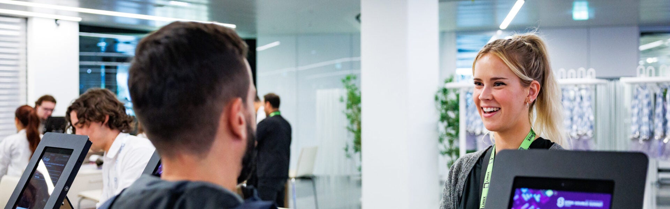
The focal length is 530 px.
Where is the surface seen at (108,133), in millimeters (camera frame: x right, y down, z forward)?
(-1171, 152, 2729)

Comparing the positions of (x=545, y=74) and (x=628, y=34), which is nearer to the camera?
(x=545, y=74)

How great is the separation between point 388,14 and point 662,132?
9.86ft

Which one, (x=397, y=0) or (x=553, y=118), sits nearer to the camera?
(x=553, y=118)

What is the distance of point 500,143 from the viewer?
5.43 feet

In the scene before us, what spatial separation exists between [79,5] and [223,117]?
701cm

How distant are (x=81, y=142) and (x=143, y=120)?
3.39 ft

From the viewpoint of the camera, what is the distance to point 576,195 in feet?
2.79

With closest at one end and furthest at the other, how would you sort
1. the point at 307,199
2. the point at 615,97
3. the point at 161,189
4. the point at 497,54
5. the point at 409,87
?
the point at 161,189
the point at 497,54
the point at 409,87
the point at 615,97
the point at 307,199

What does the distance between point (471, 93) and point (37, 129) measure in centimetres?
396

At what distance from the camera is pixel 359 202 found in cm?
730

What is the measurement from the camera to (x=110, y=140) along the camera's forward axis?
2.74 meters

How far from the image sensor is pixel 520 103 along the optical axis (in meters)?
1.63

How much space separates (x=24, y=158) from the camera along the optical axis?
15.2ft

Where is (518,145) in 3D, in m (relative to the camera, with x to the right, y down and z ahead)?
(0.57, 0.13, 1.63)

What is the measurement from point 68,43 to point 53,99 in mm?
3037

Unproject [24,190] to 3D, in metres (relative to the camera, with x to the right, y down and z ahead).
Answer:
(-1.09, 0.30, 1.85)

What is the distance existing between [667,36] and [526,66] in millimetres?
9179

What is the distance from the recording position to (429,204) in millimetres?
4898

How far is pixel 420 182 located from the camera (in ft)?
15.7

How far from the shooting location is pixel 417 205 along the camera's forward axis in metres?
4.71

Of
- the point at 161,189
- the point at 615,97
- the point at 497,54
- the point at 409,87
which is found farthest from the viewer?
the point at 615,97

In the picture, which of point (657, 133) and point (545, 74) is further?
point (657, 133)
